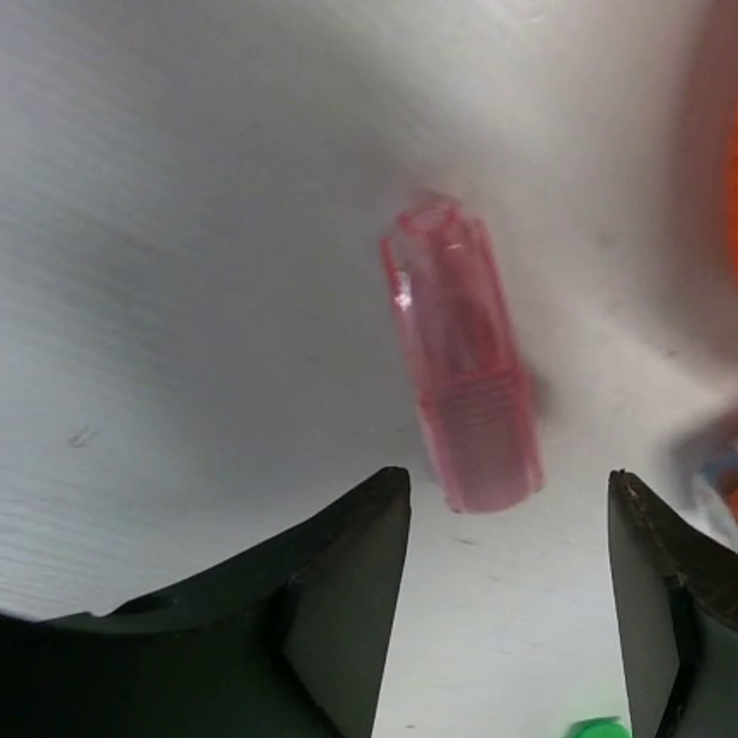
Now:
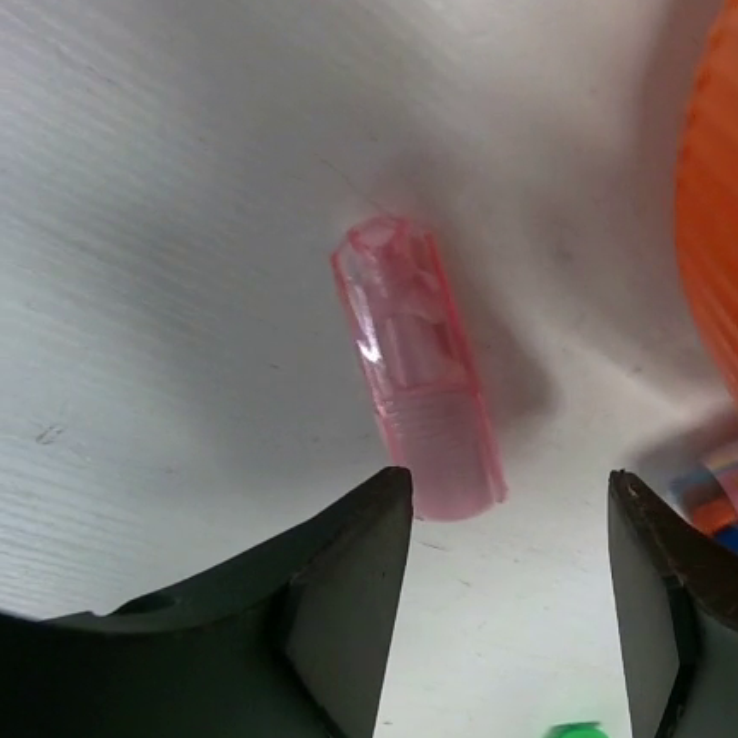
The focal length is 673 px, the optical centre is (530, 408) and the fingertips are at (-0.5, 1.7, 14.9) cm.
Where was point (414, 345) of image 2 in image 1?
[461, 332]
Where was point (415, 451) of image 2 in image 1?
[459, 441]
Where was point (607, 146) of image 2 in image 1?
[651, 128]
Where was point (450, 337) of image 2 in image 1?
[496, 323]
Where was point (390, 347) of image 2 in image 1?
[438, 334]
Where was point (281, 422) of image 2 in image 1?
[319, 416]
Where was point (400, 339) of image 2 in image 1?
[448, 325]
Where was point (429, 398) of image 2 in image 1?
[474, 386]
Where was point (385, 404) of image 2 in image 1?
[431, 392]
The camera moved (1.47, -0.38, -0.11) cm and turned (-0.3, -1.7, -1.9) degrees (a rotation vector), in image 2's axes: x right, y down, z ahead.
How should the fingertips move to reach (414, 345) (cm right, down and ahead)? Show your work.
Match in image 1: (461, 332)
Lens distortion: small
Without the rotation = (461, 332) rotated by (0.3, 1.7, 1.9) degrees = (484, 327)
Shift in x = 484 - 414 = 70 px
Pixels from centre = 484 - 530 = -46 px
Depth = (focal length * move right - pixels from centre * move ahead) / shift = (673 * 1.47 - (-46) * (-0.11)) / 70 = (989.31 - 5.06) / 70 = 984.25 / 70 = 14.1 cm
Right of the camera = (x - centre x) * depth / focal length = (414 - 530) * 14.1 / 673 = -2.4 cm
Down from the camera = (y - centre y) * depth / focal length = (345 - 408) * 14.1 / 673 = -1.3 cm
Offset = (right, down, depth) - fingertips = (-2.4, -1.3, 14.1) - (-0.5, 1.7, 14.9) = (-1.9, -3.0, -0.8) cm
Would closing now pinch that exact spot? no
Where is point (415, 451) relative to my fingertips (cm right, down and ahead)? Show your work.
Match in image 1: (459, 441)
Lens distortion: small
Without the rotation = (459, 441) rotated by (0.3, 1.7, 1.9) degrees = (478, 435)
Shift in x = 478 - 415 = 63 px
Pixels from centre = 478 - 530 = -52 px
Depth = (focal length * move right - pixels from centre * move ahead) / shift = (673 * 1.47 - (-52) * (-0.11)) / 63 = (989.31 - 5.72) / 63 = 983.59 / 63 = 15.6 cm
Right of the camera = (x - centre x) * depth / focal length = (415 - 530) * 15.6 / 673 = -2.7 cm
Down from the camera = (y - centre y) * depth / focal length = (451 - 408) * 15.6 / 673 = 1.0 cm
Offset = (right, down, depth) - fingertips = (-2.7, 1.0, 15.6) - (-0.5, 1.7, 14.9) = (-2.2, -0.7, 0.7) cm
Would closing now pinch that exact spot? maybe
